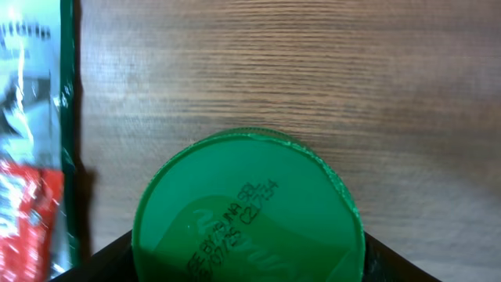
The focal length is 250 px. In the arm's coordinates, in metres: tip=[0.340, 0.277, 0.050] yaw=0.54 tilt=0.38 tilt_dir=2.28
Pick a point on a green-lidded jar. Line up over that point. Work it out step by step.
Green-lidded jar: pixel (247, 218)
Where the gripper would land: (247, 233)
Gap right in the picture ~ 0.002 m
Gap up in the picture ~ 0.017 m
Picture right, in the arm's axes = (cos(yaw), sin(yaw)) = (cos(0.54), sin(0.54)) = (0.858, 0.514)
Picture up, in the arm's axes = (-sin(yaw), cos(yaw)) = (-0.514, 0.858)
Move = gap right * picture right + gap up * picture up = 0.002 * (0.858, 0.514) + 0.017 * (-0.514, 0.858) = (-0.007, 0.016) m
Target = tip + move = (0.340, 0.277) + (-0.007, 0.016) = (0.333, 0.293) m
Distance to move = sqrt((-0.007)**2 + 0.016**2) = 0.017 m
Lined up before the move (within 0.02 m)? 0.017 < 0.02, so yes
